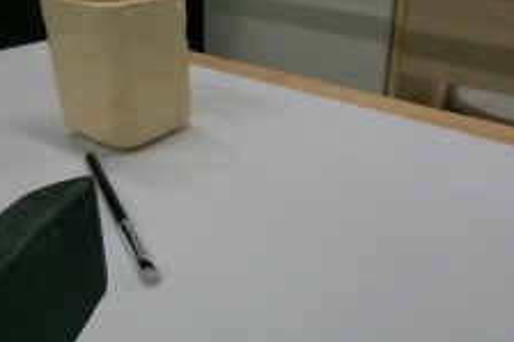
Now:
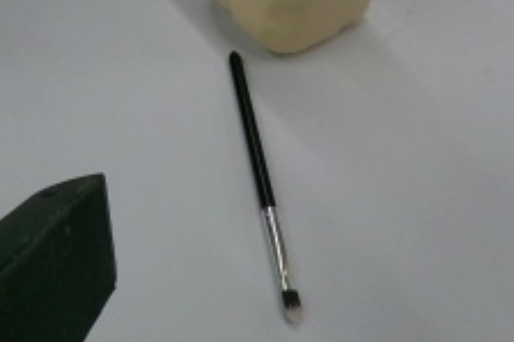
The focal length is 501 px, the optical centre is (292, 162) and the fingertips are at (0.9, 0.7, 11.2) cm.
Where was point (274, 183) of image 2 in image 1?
[127, 210]
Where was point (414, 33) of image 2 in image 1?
[234, 126]
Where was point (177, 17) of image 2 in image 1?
[40, 146]
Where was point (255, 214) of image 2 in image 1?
[112, 227]
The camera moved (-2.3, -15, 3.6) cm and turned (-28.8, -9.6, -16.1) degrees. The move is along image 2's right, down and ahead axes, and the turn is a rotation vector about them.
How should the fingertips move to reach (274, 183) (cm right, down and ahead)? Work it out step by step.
In image 1: (127, 210)
Lens distortion: small
Corrected for the turn = (127, 210) rotated by (28.8, 9.6, 16.1) degrees = (235, -89)
Disparity in y = -89 - 183 = -272 px
Pixels from centre = -89 - 162 = -251 px
Depth = (focal length * move down - pixels from centre * move ahead) / disparity = (501 * (-15) - (-251) * 3.6) / (-272) = (-7515 - (-903.6)) / (-272) = -6611.4 / (-272) = 24.3 cm
Right of the camera = (x - centre x) * depth / focal length = (274 - 292) * 24.3 / 501 = -0.9 cm
Down from the camera = (y - centre y) * depth / focal length = (183 - 162) * 24.3 / 501 = 1.0 cm
From the fingertips = (right, down, depth) - fingertips = (-0.9, 1.0, 24.3) - (0.9, 0.7, 11.2) = (-1.8, 0.3, 13.1) cm
Between the fingers? no
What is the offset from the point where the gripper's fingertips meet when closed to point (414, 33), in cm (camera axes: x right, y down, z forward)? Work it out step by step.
In image 1: (234, 126)
Lens distortion: small
Corrected for the turn = (234, 126) rotated by (28.8, 9.6, 16.1) degrees = (371, -164)
Disparity in y = -164 - 33 = -197 px
Pixels from centre = -164 - 162 = -326 px
Depth = (focal length * move down - pixels from centre * move ahead) / disparity = (501 * (-15) - (-326) * 3.6) / (-197) = (-7515 - (-1173.6)) / (-197) = -6341.4 / (-197) = 32.2 cm
Right of the camera = (x - centre x) * depth / focal length = (414 - 292) * 32.2 / 501 = 7.8 cm
Down from the camera = (y - centre y) * depth / focal length = (33 - 162) * 32.2 / 501 = -8.3 cm
From the fingertips = (right, down, depth) - fingertips = (7.8, -8.3, 32.2) - (0.9, 0.7, 11.2) = (6.9, -9.0, 21.0) cm
Between the fingers? no
